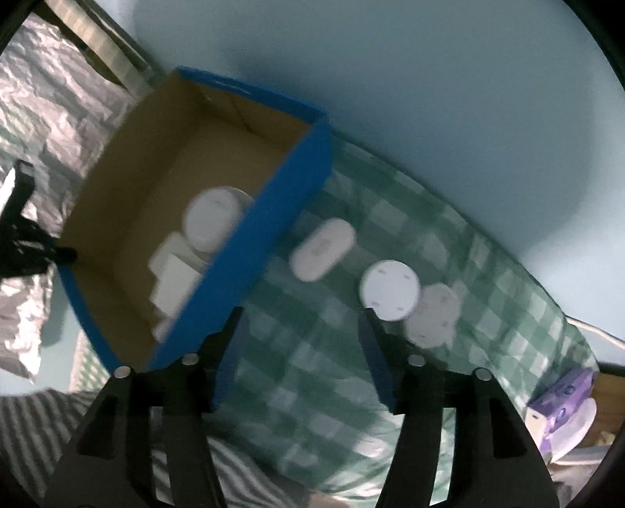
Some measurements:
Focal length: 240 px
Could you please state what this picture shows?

The picture shows a view past black gripper jaws of an open box with a blue rim holding white objects, beside further white objects on a green checked cloth.

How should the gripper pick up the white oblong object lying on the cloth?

It should close gently across the object's narrower sides, taking care not to catch the cloth beneath.

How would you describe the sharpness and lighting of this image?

The image is somewhat soft, with subdued, uneven lighting and dark corners.

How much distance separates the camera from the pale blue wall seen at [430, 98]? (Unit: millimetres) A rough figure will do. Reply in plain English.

It's 146 millimetres away.

